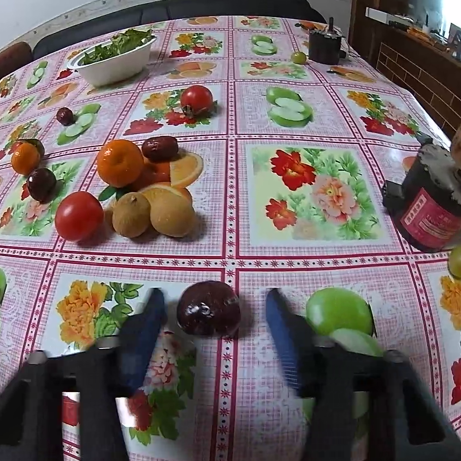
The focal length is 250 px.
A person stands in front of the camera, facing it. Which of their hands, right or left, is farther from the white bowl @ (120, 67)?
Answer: Left.
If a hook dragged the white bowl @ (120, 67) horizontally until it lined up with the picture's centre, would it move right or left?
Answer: Right.
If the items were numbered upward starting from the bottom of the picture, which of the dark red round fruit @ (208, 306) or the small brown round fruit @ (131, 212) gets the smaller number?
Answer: The dark red round fruit.
